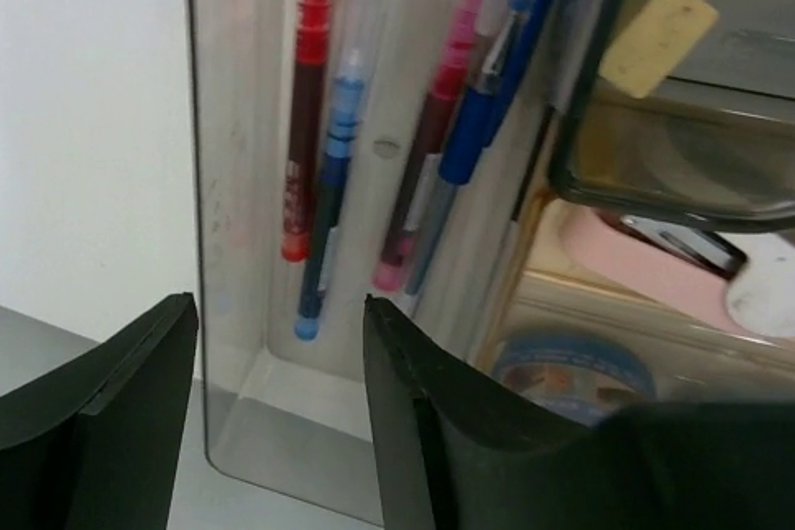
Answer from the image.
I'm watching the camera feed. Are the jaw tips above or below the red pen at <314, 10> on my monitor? below
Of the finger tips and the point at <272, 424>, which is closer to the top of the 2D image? the finger tips
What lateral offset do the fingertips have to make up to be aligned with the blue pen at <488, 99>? 5.8 cm to the right
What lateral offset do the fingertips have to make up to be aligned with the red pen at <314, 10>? 1.1 cm to the right
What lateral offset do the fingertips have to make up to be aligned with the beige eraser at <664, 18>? 7.9 cm to the right
